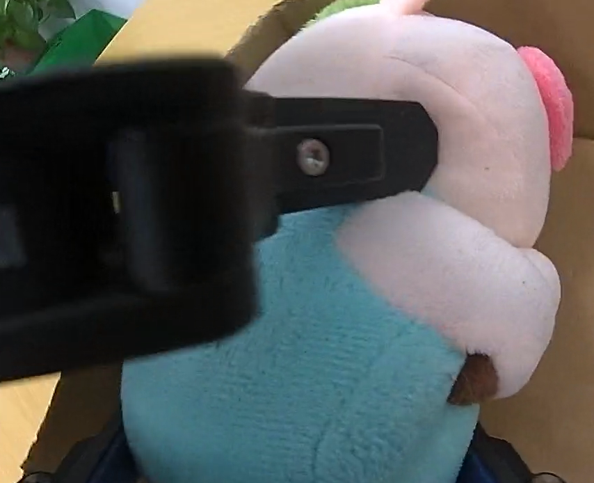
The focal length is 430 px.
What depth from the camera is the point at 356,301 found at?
0.080 meters

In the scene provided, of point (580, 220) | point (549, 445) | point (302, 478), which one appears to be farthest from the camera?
point (580, 220)

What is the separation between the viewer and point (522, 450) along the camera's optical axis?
0.108 m

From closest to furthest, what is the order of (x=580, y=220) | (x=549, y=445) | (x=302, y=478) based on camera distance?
(x=302, y=478) → (x=549, y=445) → (x=580, y=220)

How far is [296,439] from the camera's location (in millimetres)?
72

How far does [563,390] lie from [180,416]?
11.3cm

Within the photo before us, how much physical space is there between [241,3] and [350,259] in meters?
0.375

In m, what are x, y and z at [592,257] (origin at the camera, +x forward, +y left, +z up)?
(0.124, -0.103, -0.003)

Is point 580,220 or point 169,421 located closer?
point 169,421

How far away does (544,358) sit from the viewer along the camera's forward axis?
0.118m

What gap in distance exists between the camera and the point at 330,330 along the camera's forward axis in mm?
78

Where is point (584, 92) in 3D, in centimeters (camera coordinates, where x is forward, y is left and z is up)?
(14.5, -12.3, 6.7)

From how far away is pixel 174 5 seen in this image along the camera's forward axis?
0.477 metres

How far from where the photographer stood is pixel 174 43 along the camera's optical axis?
0.396m

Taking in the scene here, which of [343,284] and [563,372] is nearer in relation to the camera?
[343,284]

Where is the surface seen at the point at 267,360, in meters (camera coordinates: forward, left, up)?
(0.078, 0.006, -0.022)

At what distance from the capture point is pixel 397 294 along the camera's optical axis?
8.0 cm

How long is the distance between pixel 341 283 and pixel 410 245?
1.5 cm

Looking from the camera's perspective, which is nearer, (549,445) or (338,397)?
(338,397)

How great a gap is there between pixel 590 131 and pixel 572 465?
0.131m

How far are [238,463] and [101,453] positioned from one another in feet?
0.121

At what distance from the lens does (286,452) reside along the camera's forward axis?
7.2cm

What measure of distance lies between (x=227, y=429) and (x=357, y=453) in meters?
0.025
